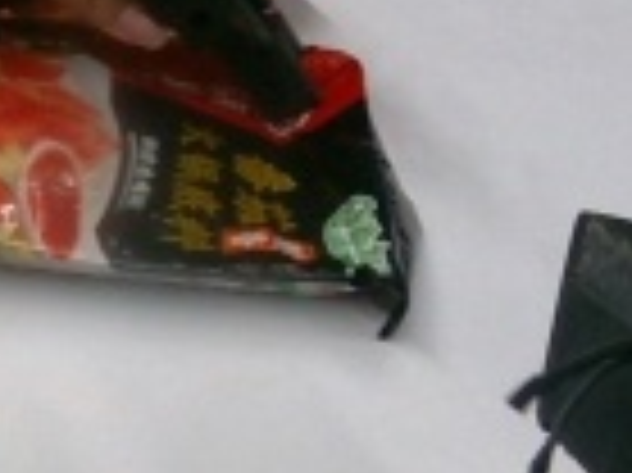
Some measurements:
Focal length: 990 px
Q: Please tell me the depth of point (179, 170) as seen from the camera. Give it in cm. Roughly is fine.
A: about 35 centimeters
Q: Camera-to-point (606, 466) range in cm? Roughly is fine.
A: about 10 centimeters
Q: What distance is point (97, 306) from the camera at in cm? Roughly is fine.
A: about 33 centimeters
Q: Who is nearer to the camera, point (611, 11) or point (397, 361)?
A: point (397, 361)
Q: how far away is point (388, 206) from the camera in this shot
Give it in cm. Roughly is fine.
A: about 34 centimeters
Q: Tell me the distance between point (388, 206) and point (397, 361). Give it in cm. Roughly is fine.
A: about 5 centimeters
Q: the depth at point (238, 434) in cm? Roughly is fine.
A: about 30 centimeters
